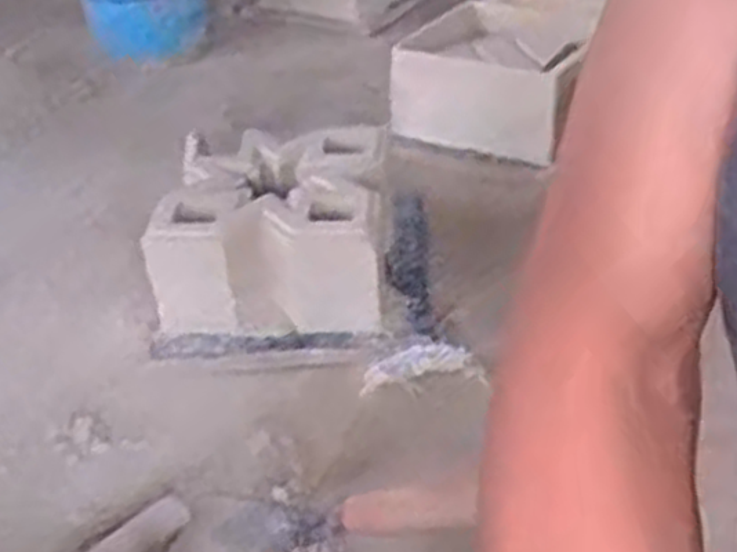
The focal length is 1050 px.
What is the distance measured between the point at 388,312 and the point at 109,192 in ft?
1.43

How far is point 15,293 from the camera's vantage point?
1.02 meters

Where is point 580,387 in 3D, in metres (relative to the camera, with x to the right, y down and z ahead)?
(0.063, 0.033, 0.313)

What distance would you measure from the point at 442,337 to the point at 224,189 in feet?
0.78

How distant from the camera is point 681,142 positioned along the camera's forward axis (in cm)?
27.6

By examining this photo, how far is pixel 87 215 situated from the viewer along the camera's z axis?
1143mm

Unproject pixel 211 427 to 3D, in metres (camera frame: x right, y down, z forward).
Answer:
(-0.129, 0.124, 0.853)

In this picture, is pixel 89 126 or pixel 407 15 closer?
pixel 89 126

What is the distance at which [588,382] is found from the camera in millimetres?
312

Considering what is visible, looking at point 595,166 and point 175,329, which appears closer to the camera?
point 595,166

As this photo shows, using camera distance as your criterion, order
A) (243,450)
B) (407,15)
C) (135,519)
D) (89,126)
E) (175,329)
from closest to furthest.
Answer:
(135,519)
(243,450)
(175,329)
(89,126)
(407,15)

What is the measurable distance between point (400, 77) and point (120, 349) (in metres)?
0.50

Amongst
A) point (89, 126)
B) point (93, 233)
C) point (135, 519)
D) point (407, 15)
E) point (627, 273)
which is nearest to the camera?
point (627, 273)

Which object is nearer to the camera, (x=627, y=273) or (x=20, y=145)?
(x=627, y=273)

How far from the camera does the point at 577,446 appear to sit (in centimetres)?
31.2

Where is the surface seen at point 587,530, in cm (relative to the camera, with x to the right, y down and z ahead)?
(6.5, 7.6, 31.0)

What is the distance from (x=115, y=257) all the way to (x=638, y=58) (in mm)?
865

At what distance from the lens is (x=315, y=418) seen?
853mm

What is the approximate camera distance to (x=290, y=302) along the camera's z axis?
2.984 feet

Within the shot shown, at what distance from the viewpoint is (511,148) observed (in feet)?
3.86

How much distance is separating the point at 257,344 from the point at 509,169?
1.270 ft

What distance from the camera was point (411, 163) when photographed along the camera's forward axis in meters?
1.17

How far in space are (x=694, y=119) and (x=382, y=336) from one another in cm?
65.6
